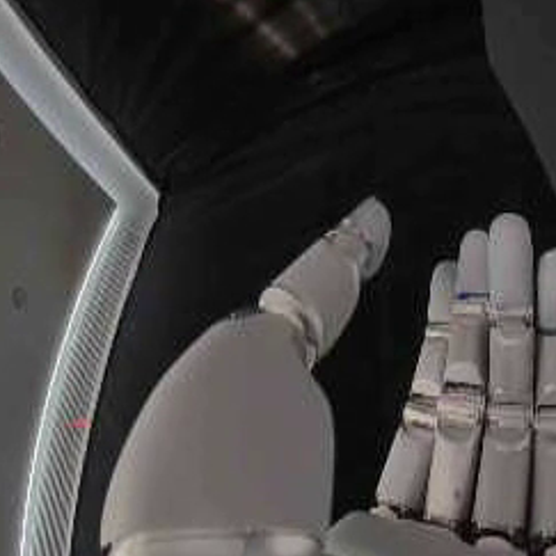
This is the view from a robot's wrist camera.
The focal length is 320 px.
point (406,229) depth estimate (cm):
80.4
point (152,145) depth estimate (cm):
163.1
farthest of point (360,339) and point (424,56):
point (424,56)
